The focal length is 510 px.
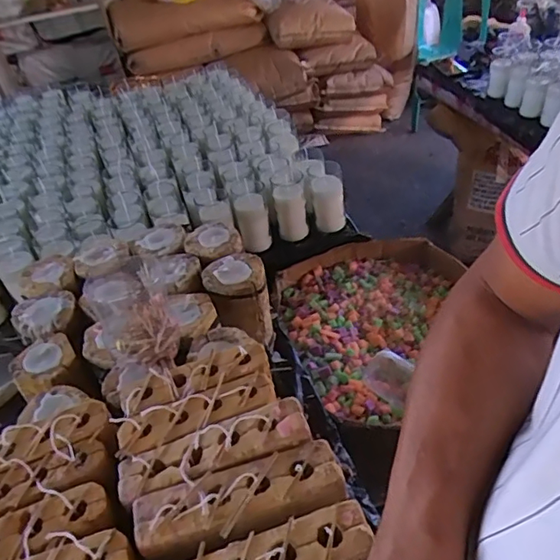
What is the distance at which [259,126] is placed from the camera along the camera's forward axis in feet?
3.985

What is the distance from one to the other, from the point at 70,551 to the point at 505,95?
157.2cm

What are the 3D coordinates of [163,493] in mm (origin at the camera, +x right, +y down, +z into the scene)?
(-103, 189, 448)

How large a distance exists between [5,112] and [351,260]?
106.5 cm

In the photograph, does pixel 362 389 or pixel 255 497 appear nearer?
pixel 255 497

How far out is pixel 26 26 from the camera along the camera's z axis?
2.195 m

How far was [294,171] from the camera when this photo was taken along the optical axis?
39.53 inches

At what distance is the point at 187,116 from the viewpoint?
1.307 meters

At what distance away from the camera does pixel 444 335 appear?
380 mm

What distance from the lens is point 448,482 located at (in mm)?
332

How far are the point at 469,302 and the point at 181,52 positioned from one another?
8.114ft

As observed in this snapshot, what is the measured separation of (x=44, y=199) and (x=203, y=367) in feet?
2.248

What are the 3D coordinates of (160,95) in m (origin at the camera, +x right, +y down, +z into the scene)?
(-0.332, -0.513, 1.405)

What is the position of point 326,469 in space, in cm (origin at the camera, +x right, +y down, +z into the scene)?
(4.1, 16.8, 45.0)

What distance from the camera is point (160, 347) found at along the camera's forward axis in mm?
607

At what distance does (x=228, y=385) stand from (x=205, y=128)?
854 mm

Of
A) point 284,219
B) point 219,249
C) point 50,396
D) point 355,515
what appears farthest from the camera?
point 284,219

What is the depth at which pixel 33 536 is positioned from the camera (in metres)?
0.433

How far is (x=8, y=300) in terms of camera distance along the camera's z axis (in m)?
0.960

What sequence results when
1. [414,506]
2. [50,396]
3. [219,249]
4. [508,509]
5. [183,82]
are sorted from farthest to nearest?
[183,82] > [219,249] > [50,396] > [414,506] > [508,509]

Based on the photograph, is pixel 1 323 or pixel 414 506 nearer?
pixel 414 506

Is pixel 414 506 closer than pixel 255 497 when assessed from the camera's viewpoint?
Yes

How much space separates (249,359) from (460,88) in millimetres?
1460
